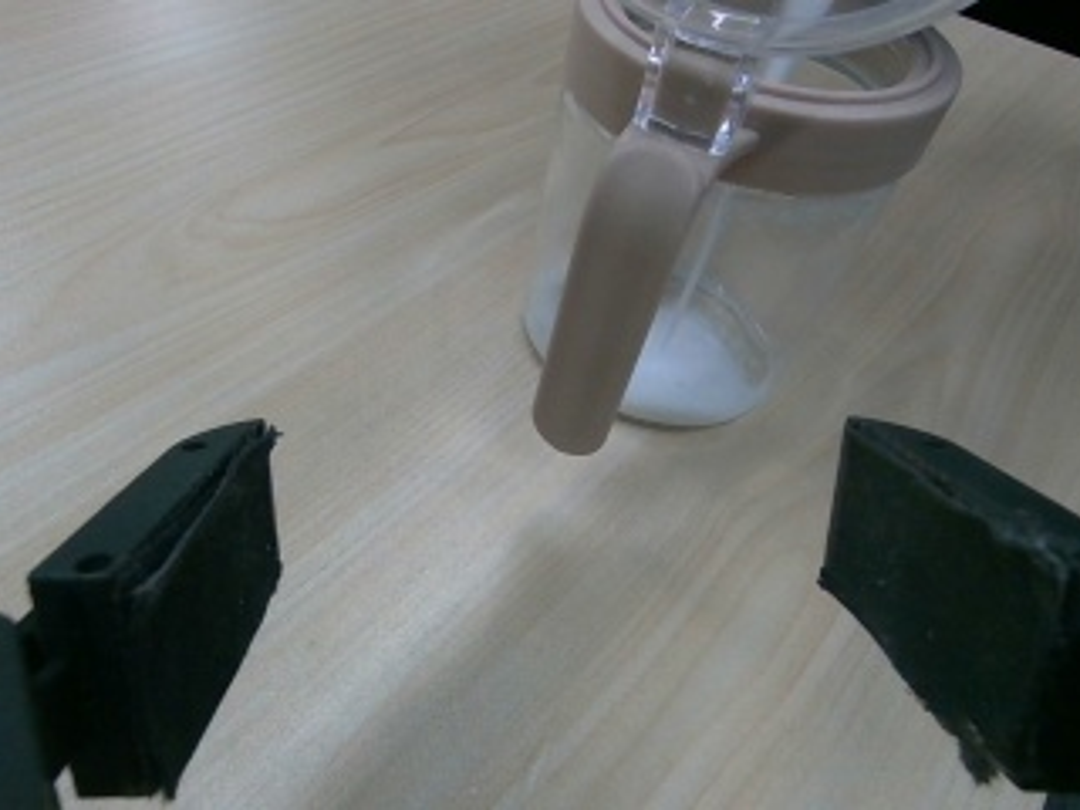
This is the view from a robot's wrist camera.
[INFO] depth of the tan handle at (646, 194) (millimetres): 119
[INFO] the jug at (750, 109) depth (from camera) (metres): 0.13
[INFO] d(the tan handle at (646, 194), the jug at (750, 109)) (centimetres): 3
